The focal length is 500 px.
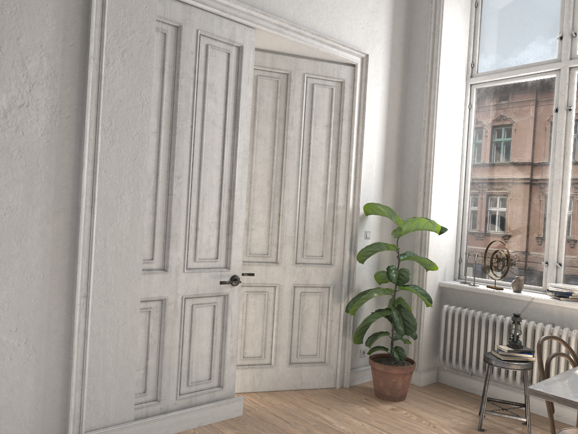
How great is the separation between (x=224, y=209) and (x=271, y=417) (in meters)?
1.55

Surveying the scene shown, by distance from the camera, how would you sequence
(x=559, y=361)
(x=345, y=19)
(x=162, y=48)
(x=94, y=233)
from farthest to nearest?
1. (x=345, y=19)
2. (x=559, y=361)
3. (x=162, y=48)
4. (x=94, y=233)

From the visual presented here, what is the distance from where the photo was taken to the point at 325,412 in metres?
3.82

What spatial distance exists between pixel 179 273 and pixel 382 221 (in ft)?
6.95

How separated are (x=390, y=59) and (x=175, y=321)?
3045 mm

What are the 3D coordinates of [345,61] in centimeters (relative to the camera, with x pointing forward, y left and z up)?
(428, -49, 137)

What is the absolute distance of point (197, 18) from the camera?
10.9ft

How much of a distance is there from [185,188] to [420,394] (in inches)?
106

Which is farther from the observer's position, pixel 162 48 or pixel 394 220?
pixel 394 220

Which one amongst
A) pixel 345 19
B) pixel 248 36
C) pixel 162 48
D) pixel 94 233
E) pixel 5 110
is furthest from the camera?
pixel 345 19

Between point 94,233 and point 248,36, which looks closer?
point 94,233

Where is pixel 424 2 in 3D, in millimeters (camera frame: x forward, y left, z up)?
(4684, -1270, 2045)

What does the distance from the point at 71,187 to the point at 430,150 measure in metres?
3.10

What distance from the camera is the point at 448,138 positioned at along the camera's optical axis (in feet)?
15.4

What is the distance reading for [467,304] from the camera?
14.9ft

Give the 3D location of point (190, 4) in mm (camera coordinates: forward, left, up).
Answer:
(3297, 649, 1425)

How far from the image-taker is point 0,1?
2553 mm

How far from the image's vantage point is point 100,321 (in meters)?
2.97

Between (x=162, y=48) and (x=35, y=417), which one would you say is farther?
(x=162, y=48)

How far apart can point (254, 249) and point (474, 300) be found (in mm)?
2038

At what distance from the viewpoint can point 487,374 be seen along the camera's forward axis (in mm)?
3655

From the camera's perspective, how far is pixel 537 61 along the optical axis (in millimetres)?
4388

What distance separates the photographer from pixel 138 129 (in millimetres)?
3067
